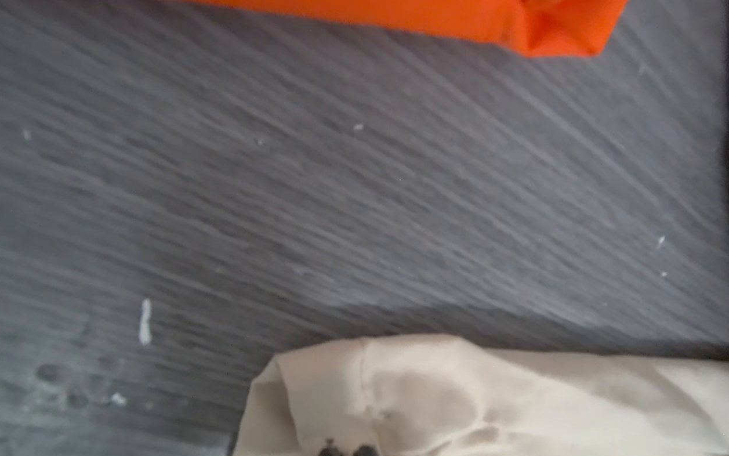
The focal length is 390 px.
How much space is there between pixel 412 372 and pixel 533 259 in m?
0.048

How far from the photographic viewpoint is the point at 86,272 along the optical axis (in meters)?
0.076

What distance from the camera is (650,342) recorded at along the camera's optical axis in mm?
142

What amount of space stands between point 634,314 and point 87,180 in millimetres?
164

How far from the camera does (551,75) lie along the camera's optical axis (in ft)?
0.359

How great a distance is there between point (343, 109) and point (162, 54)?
38mm

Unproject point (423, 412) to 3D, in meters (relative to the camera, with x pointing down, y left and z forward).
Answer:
(0.048, -0.016, 0.107)

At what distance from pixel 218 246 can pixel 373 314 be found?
0.043 metres

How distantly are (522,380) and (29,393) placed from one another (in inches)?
4.91

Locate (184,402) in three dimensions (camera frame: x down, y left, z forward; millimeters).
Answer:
(39, 43, 88)

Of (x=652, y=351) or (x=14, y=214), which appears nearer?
(x=14, y=214)

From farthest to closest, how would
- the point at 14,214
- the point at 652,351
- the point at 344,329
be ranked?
the point at 652,351, the point at 344,329, the point at 14,214

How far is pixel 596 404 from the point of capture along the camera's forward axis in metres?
0.126

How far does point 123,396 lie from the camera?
8.3cm

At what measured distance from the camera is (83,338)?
78 millimetres

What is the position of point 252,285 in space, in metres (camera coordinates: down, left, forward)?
(0.013, 0.026, 0.090)

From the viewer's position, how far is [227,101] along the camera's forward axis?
81 millimetres

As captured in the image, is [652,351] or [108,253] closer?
[108,253]

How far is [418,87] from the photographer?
0.316 ft

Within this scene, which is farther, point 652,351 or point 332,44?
point 652,351

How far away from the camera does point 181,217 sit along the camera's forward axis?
0.081 m

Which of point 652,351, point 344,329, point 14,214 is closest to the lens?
point 14,214

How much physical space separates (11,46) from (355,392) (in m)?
0.097
